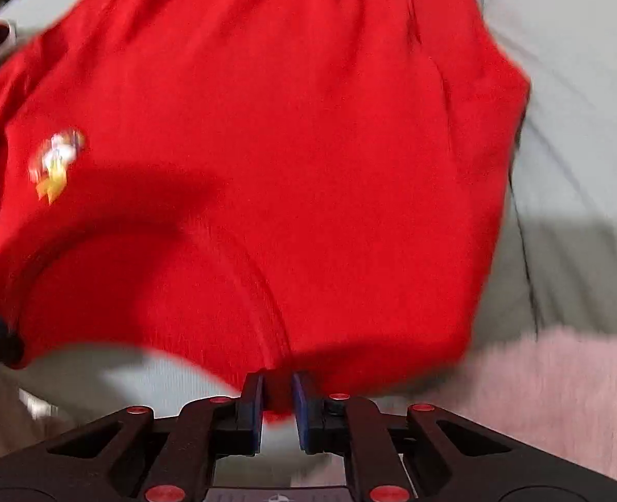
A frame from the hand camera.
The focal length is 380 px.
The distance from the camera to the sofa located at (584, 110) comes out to 230 millimetres.
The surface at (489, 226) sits 195 millimetres from the camera.
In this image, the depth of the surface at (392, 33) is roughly 269 millimetres.
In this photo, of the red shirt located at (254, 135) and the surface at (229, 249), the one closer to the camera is the surface at (229, 249).
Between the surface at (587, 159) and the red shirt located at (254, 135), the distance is 232 millimetres.
